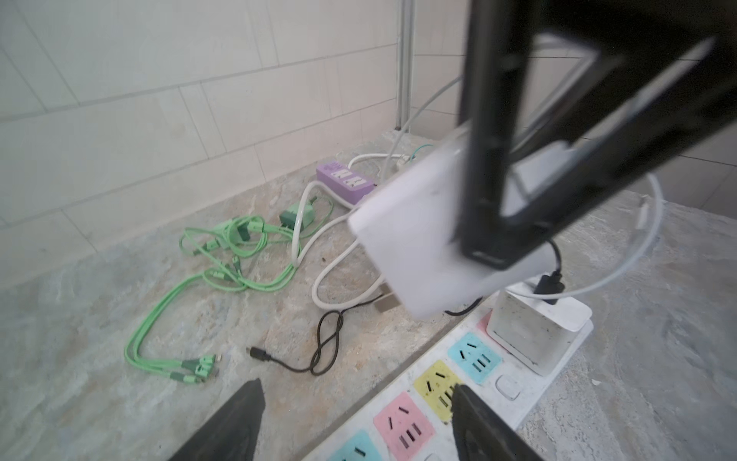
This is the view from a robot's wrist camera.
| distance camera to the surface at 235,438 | 72 millimetres |
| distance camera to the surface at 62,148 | 393 millimetres |
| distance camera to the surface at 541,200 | 67 millimetres |
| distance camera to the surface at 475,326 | 247 millimetres |
